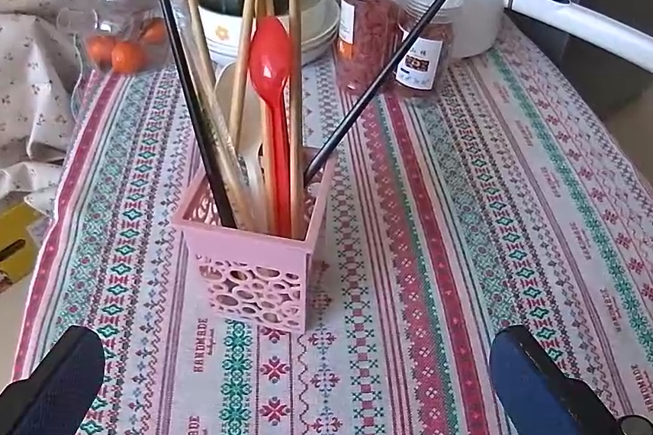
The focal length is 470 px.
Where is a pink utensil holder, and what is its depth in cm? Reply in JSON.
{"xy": [256, 275], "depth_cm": 26.5}
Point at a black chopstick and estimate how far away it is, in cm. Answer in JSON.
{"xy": [374, 86], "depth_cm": 25.3}
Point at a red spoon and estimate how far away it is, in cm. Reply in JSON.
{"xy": [268, 48], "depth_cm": 24.0}
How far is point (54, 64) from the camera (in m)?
0.563
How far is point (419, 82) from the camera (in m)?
0.457
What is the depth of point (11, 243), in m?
0.632
